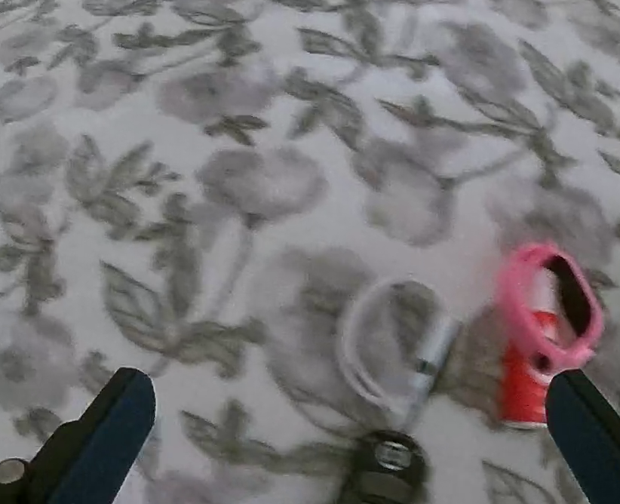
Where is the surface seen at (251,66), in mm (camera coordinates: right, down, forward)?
(-39, -118, 277)

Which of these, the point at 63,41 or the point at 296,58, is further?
the point at 63,41

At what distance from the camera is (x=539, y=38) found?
0.275 metres

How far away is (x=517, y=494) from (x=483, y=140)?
189 mm

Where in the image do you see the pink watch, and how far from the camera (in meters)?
[557, 318], 0.195 meters

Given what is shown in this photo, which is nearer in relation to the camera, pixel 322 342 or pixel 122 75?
pixel 322 342

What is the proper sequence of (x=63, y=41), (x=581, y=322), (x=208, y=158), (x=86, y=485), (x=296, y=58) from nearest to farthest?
(x=86, y=485), (x=581, y=322), (x=208, y=158), (x=296, y=58), (x=63, y=41)

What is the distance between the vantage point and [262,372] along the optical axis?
0.209m

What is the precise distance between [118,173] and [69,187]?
3.4cm

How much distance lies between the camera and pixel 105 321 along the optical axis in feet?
0.730

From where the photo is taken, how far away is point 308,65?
27.3cm

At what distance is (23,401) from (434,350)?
0.212m

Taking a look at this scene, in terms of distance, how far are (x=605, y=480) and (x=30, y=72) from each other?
0.406 metres

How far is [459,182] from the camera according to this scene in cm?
23.7

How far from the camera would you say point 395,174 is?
0.242 metres

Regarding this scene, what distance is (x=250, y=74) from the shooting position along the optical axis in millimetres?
274

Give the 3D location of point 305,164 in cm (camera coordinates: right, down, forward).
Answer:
(-0.3, -4.7, 24.7)

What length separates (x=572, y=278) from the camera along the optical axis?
0.198m
